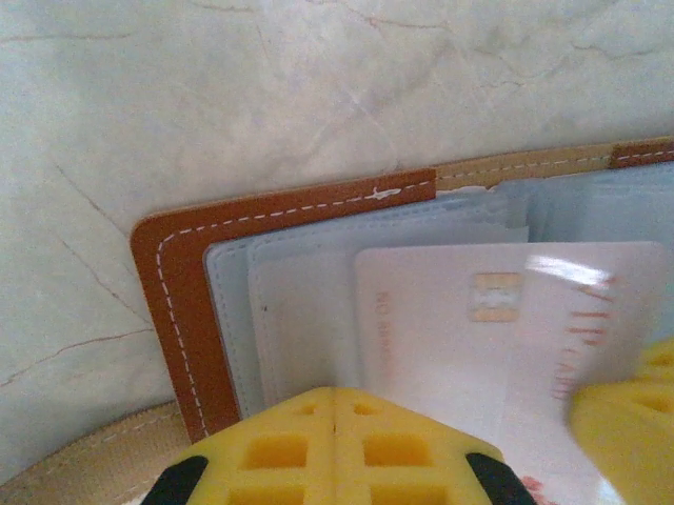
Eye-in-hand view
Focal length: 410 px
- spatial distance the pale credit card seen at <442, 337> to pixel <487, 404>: 21 millimetres.
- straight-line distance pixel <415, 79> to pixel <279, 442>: 69 millimetres.
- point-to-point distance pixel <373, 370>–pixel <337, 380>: 8 millimetres.
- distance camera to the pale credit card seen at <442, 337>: 81 millimetres.
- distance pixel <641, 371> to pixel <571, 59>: 65 millimetres.
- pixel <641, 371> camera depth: 81 millimetres.
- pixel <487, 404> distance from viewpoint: 88 millimetres.
